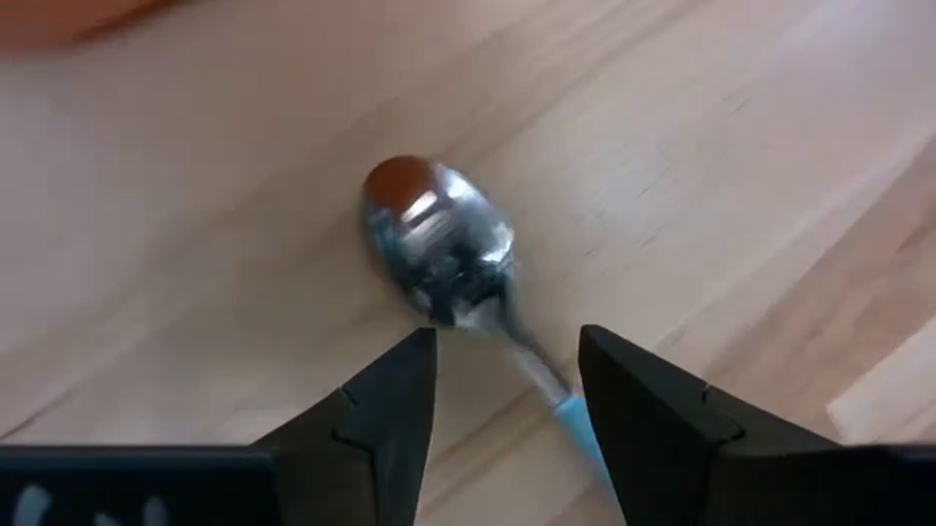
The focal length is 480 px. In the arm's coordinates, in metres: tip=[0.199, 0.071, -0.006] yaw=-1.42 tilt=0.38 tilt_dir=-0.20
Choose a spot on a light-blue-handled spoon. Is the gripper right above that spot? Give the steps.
Light-blue-handled spoon: pixel (438, 250)
Spot straight below the gripper: (507, 344)
Gap right in the image ~ -0.018 m
Gap up in the image ~ 0.023 m
Image right, in the arm's axes = (cos(yaw), sin(yaw)) = (cos(-1.42), sin(-1.42)) = (0.150, -0.989)
Image up, in the arm's axes = (-sin(yaw), cos(yaw)) = (0.989, 0.150)
Move = gap right * image right + gap up * image up = -0.018 * (0.150, -0.989) + 0.023 * (0.989, 0.150) = (0.020, 0.021) m
New position = tip + move = (0.199, 0.071) + (0.020, 0.021) = (0.219, 0.092) m
Length of the move = sqrt(0.020**2 + 0.021**2) = 0.029 m
Lined up (within 0.02 m)? 0.029 >= 0.02, so no
